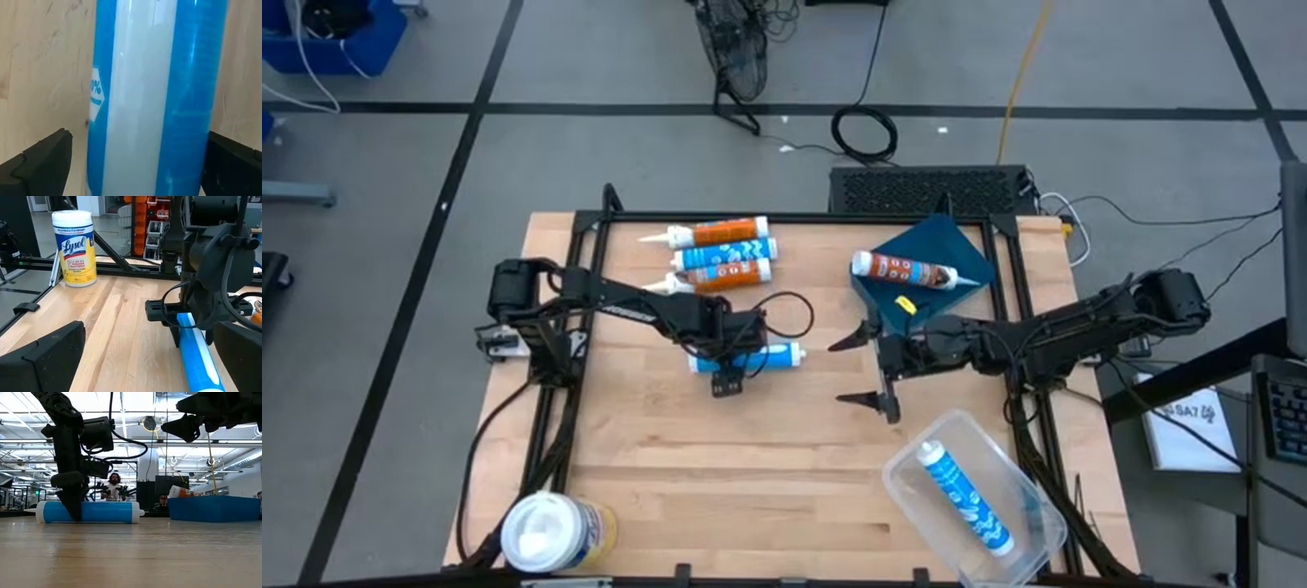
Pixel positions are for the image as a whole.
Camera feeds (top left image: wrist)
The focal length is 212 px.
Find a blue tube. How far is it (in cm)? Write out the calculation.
Pixel: (158, 92)
Edges: (90, 87), (214, 96)
Size in pixels = √((214 − 90)² + (96 − 87)²) = 124 px
Physical size ≈ 4.4 cm
Depth = focal length × physical size / size in pixels = 212 × 4.4 / 124 = 7.5 cm
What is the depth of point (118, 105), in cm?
7.2
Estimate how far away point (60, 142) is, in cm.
8.6
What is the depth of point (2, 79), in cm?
11.5
